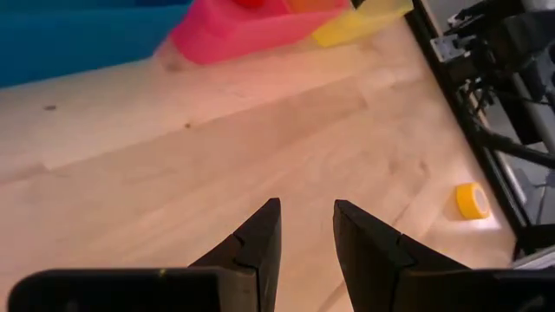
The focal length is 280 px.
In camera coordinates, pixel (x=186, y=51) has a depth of 234 mm.
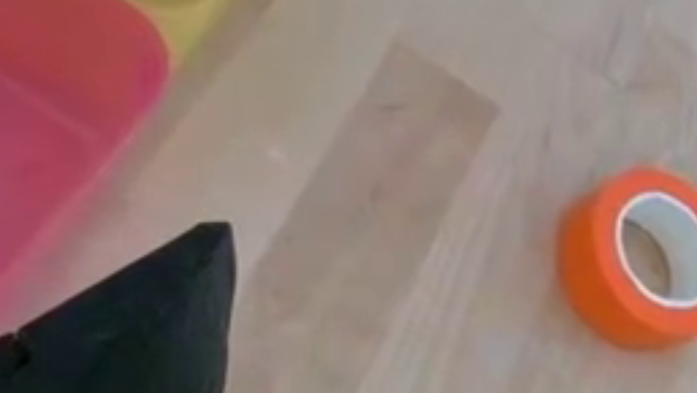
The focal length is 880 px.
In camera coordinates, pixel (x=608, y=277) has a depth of 303 mm.
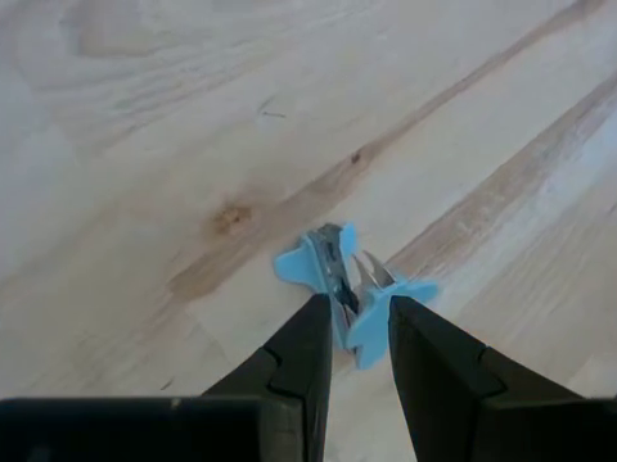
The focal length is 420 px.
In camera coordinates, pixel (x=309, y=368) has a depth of 67 mm.
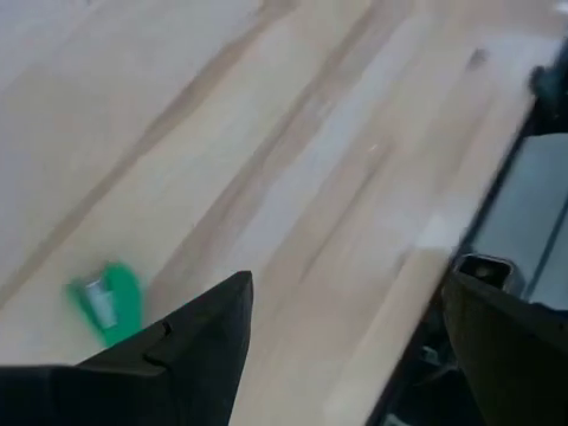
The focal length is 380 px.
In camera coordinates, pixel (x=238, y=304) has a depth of 90 mm.
